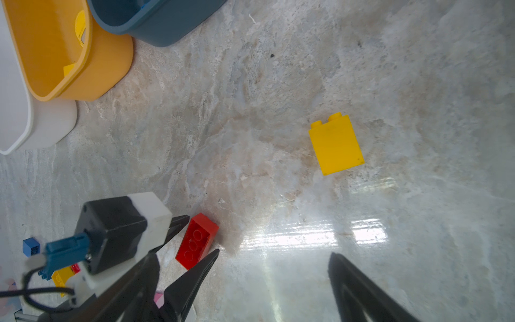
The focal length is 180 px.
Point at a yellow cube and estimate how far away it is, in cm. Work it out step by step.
Position in the image: (333, 136)
Endpoints: (327, 122), (344, 169)
Apparent span = √((344 − 327)² + (169 − 122)²) = 50 px
True span ≈ 3.8 cm
Depth = focal length × true span / apparent span = 180 × 3.8 / 50 = 13.7 cm
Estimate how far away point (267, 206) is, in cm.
20.6
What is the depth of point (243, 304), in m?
0.230
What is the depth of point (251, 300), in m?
0.225
